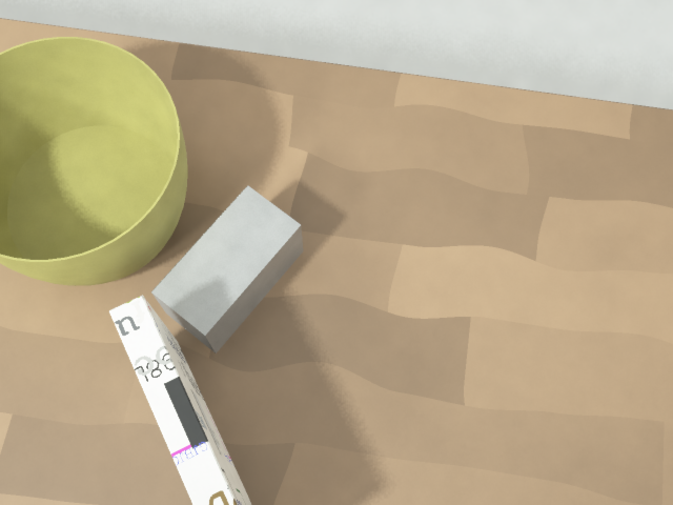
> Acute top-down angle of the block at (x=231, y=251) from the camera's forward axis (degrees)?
37
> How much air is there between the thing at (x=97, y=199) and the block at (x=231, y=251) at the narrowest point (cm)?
1.9
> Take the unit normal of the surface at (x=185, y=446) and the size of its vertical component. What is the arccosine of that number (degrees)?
0
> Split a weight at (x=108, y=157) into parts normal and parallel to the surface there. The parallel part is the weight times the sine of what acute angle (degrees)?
0
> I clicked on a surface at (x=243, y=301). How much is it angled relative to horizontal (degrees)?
90
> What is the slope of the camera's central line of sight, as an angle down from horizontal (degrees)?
70
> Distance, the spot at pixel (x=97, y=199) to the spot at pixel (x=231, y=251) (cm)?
12.2
